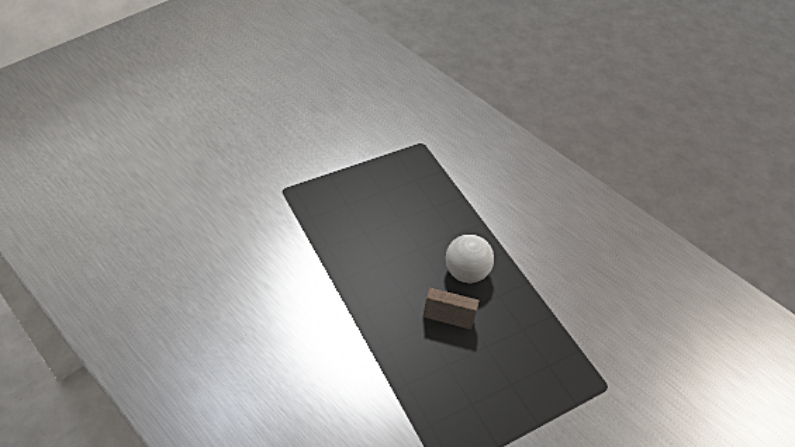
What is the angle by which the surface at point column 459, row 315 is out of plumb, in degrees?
0 degrees
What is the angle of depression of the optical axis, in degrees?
51 degrees
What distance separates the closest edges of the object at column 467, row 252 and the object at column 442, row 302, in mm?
39mm
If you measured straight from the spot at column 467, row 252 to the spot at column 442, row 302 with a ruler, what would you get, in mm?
80mm
